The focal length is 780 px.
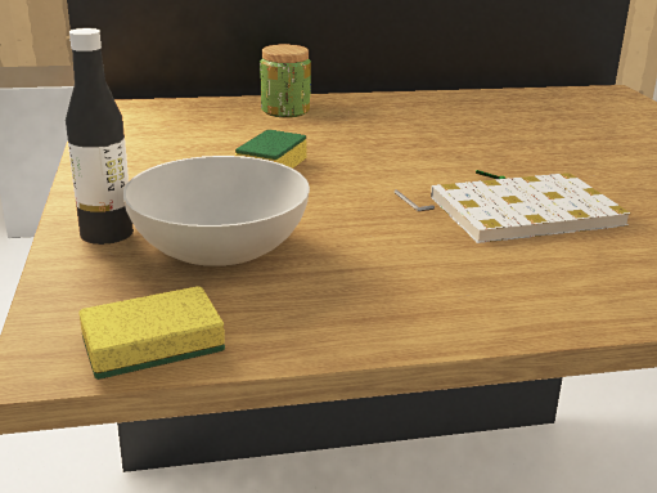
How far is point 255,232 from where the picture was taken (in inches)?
30.68

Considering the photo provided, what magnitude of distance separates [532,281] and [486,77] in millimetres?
828

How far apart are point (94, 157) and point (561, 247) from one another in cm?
53.1

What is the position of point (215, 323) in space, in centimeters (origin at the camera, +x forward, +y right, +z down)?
(68.7, -9.9, 6.7)

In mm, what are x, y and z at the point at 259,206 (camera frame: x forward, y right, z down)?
(930, -82, -47)

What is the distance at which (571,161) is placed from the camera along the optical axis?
115.8 cm

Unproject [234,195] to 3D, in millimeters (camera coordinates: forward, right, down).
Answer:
(942, -113, -62)

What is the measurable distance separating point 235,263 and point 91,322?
0.183 meters

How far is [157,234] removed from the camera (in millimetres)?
784

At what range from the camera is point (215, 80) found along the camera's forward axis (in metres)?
1.462

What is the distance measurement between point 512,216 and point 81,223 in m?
0.500

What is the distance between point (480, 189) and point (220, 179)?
332 mm

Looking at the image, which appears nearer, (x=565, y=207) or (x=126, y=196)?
(x=126, y=196)

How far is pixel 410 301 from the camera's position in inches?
30.86

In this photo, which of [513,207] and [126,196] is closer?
[126,196]

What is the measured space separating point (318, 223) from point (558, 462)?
1.223 metres

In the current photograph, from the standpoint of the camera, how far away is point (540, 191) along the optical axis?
1007mm

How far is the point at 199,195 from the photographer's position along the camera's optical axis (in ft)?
3.070

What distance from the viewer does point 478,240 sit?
906 millimetres

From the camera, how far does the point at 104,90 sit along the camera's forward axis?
0.828 m
